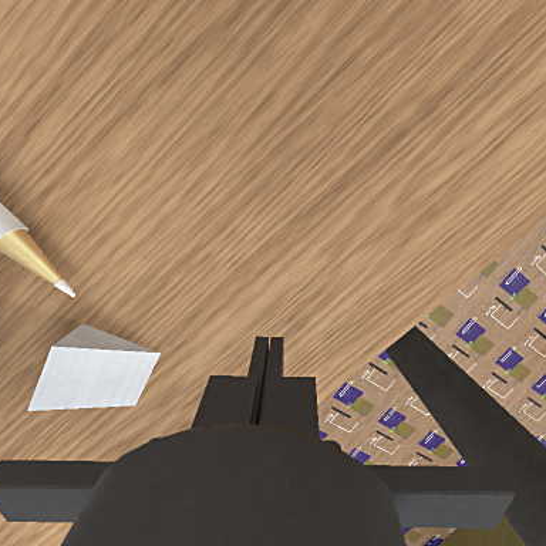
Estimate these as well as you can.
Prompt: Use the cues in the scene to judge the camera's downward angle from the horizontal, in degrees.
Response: 73°.

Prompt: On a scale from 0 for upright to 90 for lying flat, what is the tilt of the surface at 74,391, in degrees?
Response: 61°.

